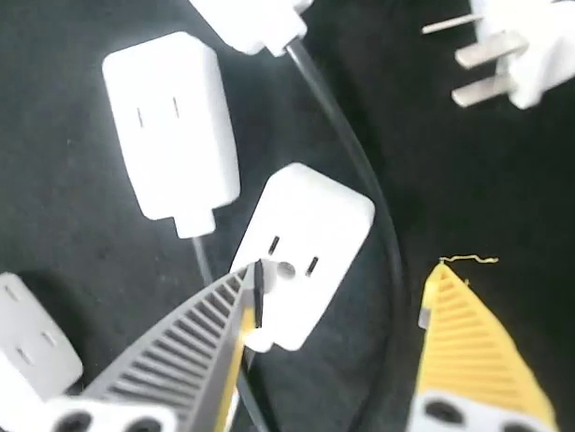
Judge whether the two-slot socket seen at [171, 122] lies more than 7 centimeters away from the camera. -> yes
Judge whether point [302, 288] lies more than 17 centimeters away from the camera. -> no
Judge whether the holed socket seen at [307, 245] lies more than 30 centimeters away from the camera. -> no
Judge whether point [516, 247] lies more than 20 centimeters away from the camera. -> no
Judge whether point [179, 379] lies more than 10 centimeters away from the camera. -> no
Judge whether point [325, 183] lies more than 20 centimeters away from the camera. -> no
